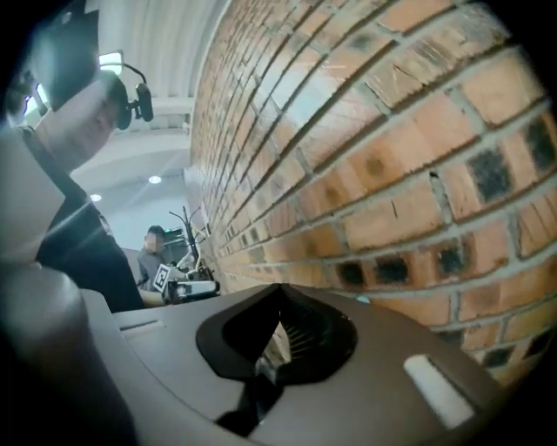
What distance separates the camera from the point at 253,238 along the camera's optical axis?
0.392 meters

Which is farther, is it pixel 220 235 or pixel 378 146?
pixel 220 235

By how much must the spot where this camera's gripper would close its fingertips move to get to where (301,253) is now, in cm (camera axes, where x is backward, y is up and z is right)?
(-13.6, -1.0, 5.0)

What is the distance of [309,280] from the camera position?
0.791 feet

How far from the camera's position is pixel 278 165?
0.773 feet

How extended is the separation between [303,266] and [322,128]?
23.5 centimetres

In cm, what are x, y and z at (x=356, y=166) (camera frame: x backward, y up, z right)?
(-13.3, 6.2, 9.0)

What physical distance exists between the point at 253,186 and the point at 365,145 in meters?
0.258

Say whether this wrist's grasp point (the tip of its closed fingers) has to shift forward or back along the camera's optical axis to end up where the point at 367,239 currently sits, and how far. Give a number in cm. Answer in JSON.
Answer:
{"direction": "forward", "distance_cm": 3.6}

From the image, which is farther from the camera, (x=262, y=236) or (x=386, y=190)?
(x=262, y=236)

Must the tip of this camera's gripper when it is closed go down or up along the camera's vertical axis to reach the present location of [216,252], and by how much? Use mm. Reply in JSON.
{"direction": "down", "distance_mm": 230}

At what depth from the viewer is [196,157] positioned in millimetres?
1008

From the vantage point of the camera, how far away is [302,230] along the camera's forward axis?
0.227 meters

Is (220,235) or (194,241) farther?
(194,241)

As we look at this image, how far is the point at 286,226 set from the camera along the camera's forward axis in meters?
0.258

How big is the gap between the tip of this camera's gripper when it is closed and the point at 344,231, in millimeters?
119

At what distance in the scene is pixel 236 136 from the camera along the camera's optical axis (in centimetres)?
33.6

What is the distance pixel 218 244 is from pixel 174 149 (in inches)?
55.71

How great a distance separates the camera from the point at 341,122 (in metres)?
0.129

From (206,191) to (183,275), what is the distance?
681 mm

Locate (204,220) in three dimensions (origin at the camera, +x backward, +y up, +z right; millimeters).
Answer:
(-1217, -4, -750)

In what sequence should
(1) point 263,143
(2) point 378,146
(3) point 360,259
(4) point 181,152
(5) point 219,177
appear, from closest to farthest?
(2) point 378,146 → (3) point 360,259 → (1) point 263,143 → (5) point 219,177 → (4) point 181,152

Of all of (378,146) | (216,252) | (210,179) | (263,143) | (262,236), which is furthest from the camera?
(216,252)

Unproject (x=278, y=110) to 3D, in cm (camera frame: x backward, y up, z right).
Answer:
(-19.5, 19.8, 0.1)

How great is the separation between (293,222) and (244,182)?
0.200 m

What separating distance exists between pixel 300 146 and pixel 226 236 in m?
0.595

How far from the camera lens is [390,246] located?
0.122m
